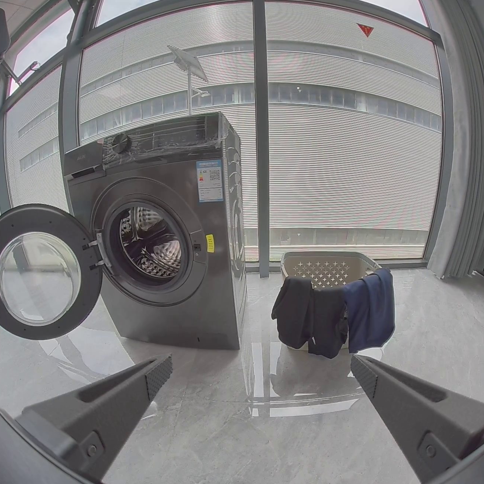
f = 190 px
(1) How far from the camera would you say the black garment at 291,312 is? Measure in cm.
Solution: Depth: 59.6 cm.
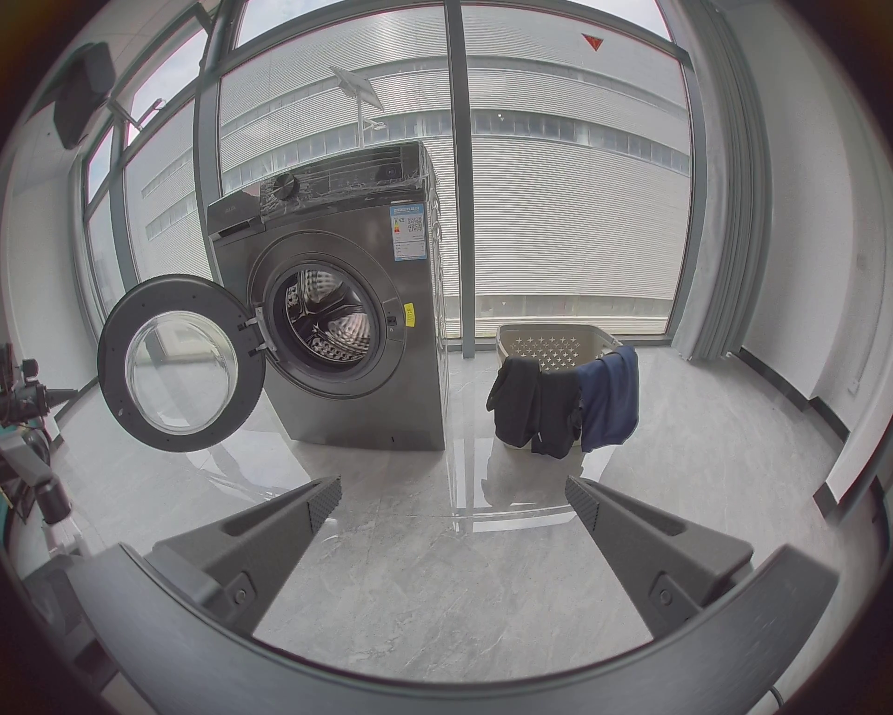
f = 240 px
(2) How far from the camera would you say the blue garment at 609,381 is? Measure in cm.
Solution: Depth: 55.4 cm.
